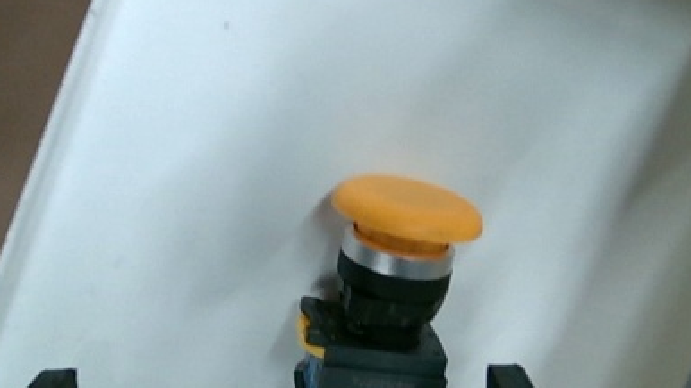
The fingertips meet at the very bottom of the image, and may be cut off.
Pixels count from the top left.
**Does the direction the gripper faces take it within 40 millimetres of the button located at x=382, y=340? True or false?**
True.

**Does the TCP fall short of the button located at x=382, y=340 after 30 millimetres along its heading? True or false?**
False.

